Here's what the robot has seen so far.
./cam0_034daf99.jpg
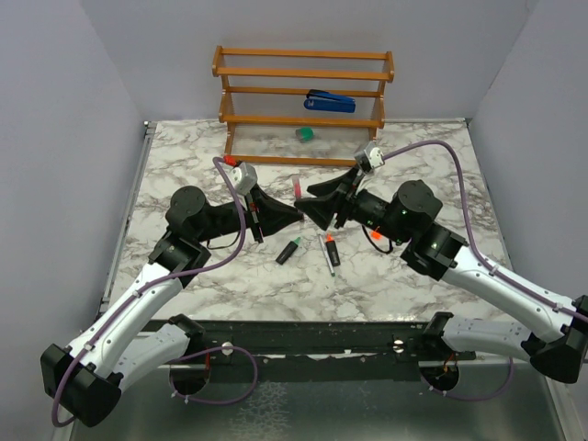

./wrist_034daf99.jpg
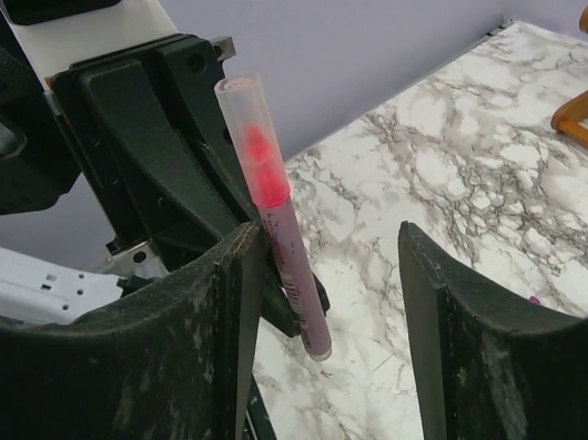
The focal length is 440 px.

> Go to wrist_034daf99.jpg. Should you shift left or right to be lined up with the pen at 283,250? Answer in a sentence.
That's left.
